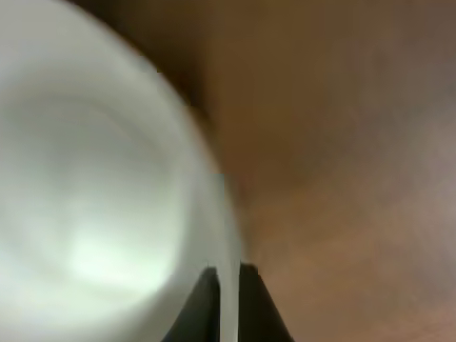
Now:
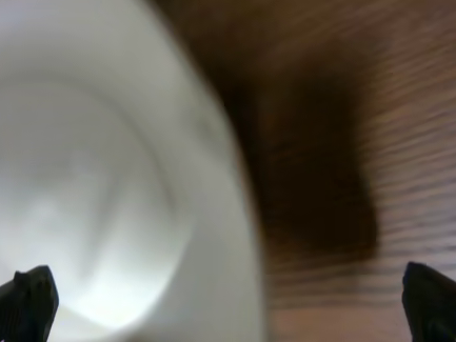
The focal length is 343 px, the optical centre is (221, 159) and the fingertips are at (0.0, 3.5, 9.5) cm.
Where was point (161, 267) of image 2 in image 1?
[164, 225]
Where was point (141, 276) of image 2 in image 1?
[149, 238]
